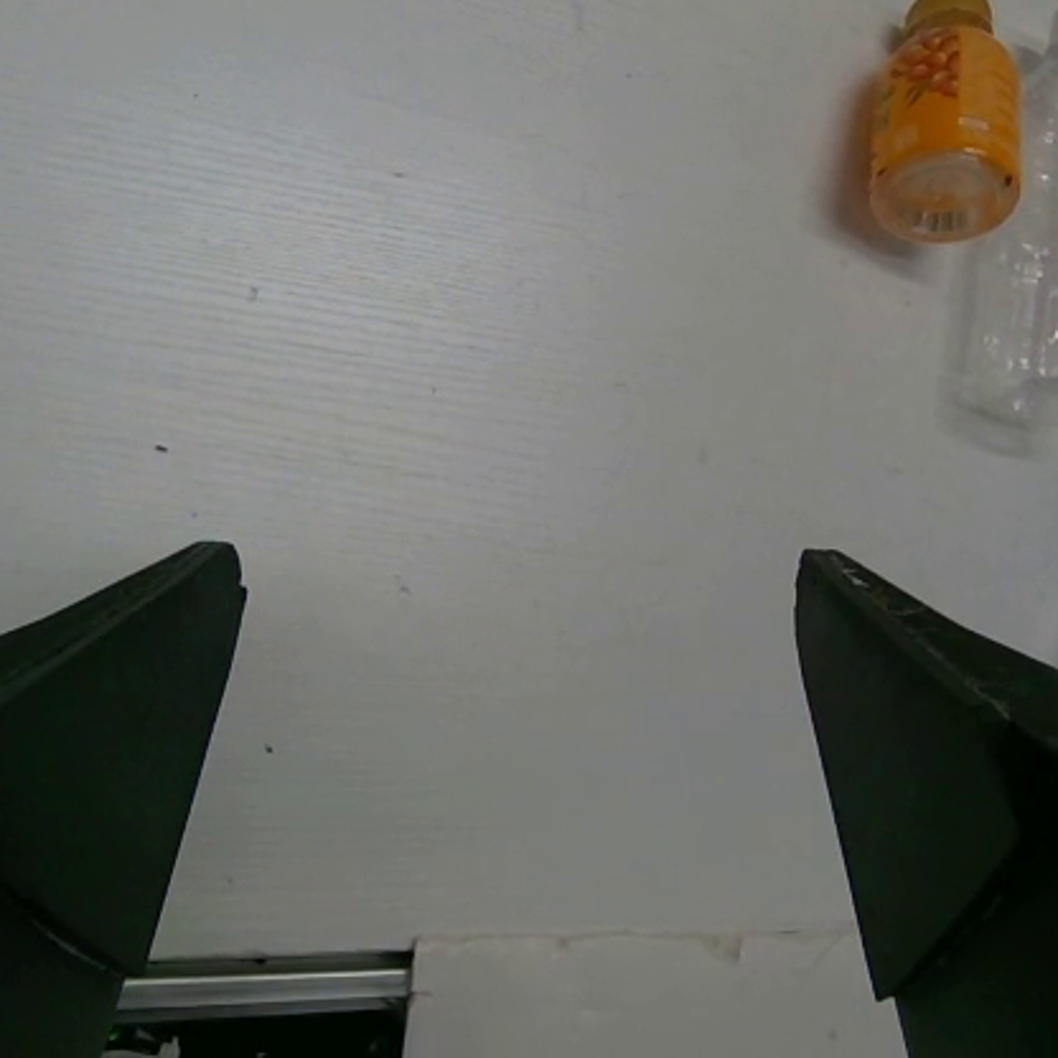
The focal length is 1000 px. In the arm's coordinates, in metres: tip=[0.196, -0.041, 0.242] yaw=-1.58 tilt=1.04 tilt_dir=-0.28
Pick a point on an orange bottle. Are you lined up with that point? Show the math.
Orange bottle: at (949, 97)
Spot straight below the gripper: (276, 563)
Error right in the image ≈ 0.262 m
Error up in the image ≈ 0.195 m
Image right, in the arm's axes = (cos(yaw), sin(yaw)) = (cos(-1.58), sin(-1.58)) = (-0.009, -1.000)
Image up, in the arm's axes = (-sin(yaw), cos(yaw)) = (1.000, -0.009)
Move = error right × image right + error up × image up = 0.262 × (-0.009, -1.000) + 0.195 × (1.000, -0.009) = (0.193, -0.264) m
Target = tip + move = (0.196, -0.041) + (0.193, -0.264) = (0.389, -0.305) m
Distance to move = √(0.193² + (-0.264)²) = 0.327 m
Lined up (within 0.02 m)? 0.327 ≥ 0.02, so no
